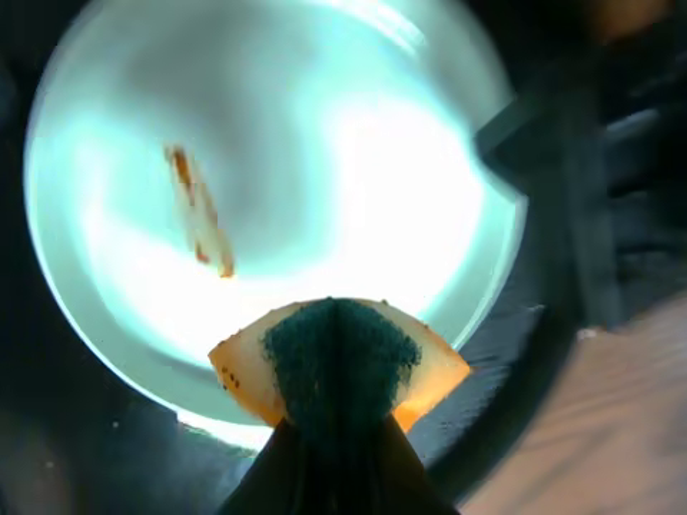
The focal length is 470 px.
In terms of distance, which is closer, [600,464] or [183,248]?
[183,248]

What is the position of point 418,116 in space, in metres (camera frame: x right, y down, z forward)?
(0.033, -0.061, 0.202)

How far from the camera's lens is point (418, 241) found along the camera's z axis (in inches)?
8.43

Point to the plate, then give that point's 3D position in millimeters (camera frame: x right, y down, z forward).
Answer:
(291, 159), at (-21, -40, 190)

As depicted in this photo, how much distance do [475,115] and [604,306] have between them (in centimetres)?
11.9

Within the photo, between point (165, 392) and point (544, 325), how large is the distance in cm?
18.5

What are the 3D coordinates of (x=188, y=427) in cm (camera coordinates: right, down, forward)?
(-6.8, 7.4, 20.1)

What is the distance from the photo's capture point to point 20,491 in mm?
186

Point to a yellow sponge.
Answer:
[339, 359]

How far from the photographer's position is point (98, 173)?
0.170 m

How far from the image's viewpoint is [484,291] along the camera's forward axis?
0.216m

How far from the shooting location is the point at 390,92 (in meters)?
0.196

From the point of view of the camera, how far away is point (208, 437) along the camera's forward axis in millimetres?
205

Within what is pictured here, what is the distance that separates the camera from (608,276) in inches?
4.30

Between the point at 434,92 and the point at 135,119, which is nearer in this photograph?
the point at 135,119

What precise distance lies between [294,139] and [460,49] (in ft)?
0.263

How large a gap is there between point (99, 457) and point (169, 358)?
5.2cm

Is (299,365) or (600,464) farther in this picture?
(600,464)

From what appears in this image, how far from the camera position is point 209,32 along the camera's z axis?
16.9cm
